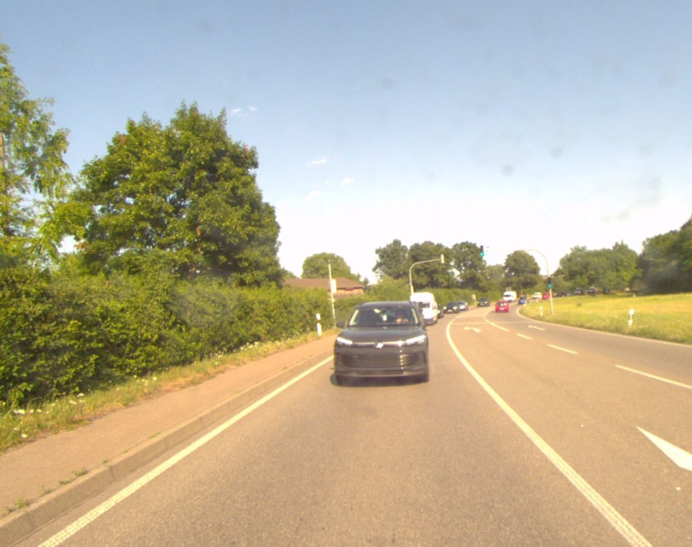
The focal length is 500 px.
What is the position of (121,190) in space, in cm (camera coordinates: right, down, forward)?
(-860, -315, 2101)

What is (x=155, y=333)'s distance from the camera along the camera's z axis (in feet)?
36.5

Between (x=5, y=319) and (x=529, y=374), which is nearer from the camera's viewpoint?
(x=5, y=319)

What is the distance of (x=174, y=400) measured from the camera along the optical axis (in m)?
8.97

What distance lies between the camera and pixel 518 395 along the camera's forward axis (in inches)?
334

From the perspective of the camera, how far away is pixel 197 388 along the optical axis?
10.1 meters

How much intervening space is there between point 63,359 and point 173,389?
7.38 ft

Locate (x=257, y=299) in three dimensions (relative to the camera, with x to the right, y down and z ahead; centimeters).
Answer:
(-308, 99, 1871)

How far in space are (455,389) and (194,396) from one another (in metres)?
4.90

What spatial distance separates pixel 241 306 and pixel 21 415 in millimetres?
9366

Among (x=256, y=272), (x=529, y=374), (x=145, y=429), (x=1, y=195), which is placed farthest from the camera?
(x=256, y=272)

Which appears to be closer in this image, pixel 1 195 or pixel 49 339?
pixel 49 339

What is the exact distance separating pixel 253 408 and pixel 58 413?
8.95 ft

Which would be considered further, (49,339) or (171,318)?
(171,318)

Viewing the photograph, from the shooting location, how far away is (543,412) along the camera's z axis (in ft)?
23.0

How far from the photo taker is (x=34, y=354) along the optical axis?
7.35 meters

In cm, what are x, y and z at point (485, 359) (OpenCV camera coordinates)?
(411, 249, 1400)

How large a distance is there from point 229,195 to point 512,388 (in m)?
15.9

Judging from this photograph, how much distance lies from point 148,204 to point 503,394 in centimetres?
1650

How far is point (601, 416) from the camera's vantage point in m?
6.62

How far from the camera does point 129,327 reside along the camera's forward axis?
1035 centimetres

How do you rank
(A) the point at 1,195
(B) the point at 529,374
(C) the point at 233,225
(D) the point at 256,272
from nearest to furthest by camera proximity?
(B) the point at 529,374 < (A) the point at 1,195 < (C) the point at 233,225 < (D) the point at 256,272

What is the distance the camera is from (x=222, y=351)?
14.8 metres
